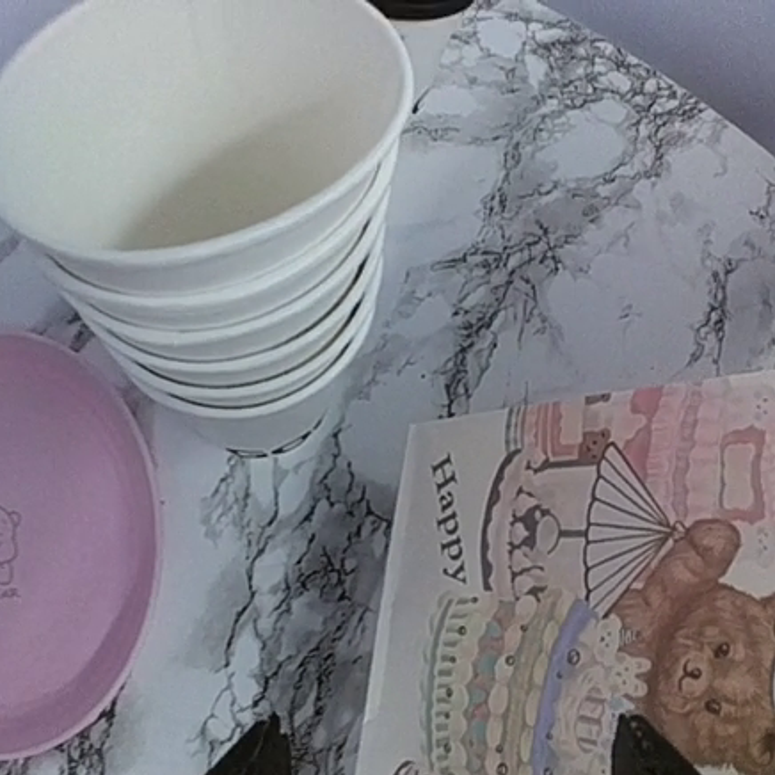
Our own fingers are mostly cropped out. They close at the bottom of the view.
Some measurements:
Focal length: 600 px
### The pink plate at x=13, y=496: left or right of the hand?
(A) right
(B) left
(B)

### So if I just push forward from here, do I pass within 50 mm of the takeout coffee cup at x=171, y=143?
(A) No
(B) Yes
(A)

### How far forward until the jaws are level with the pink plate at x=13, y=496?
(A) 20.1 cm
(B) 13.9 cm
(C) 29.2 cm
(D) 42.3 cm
(B)

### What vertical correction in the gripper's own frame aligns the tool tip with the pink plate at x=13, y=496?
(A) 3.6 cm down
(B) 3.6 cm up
(A)

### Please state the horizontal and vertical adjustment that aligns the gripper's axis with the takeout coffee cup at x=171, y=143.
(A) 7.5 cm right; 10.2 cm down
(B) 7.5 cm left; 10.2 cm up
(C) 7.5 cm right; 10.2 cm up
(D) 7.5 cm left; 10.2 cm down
(B)

